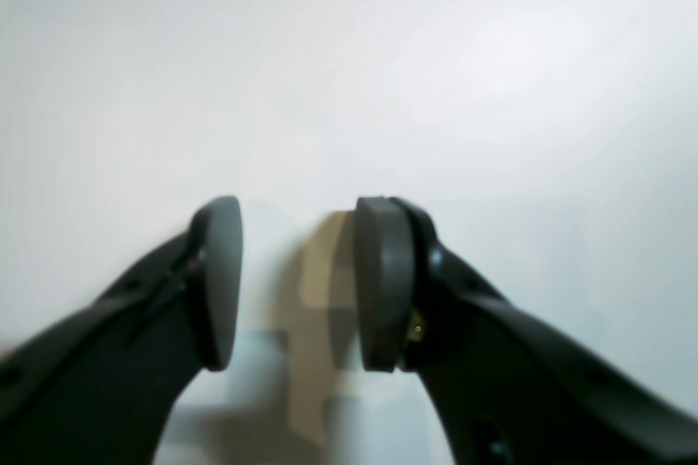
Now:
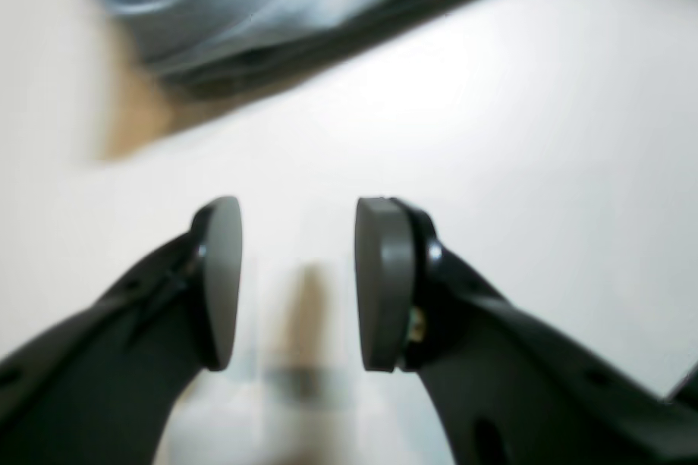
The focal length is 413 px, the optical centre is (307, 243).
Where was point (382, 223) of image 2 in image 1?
on the gripper
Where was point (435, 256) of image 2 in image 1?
on the gripper
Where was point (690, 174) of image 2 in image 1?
out of view
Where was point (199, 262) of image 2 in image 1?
on the gripper
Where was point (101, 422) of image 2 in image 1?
on the gripper
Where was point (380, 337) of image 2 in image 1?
on the gripper
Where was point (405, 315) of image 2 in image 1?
on the gripper
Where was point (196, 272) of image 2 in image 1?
on the gripper
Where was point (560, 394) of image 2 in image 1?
on the gripper
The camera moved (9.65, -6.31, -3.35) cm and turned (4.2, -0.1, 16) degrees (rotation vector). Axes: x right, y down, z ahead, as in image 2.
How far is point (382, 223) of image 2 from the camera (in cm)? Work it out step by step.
In image 1: it moves with the camera, so can't triangulate
Depth ≈ 8.7 cm
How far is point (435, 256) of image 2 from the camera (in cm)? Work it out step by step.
In image 1: it moves with the camera, so can't triangulate
Depth ≈ 8.5 cm
